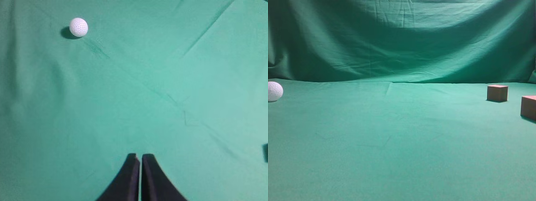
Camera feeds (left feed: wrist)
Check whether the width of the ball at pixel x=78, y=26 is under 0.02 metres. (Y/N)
N
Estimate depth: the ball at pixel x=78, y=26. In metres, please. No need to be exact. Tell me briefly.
From the lens, the ball at pixel x=78, y=26 is about 0.50 metres away.
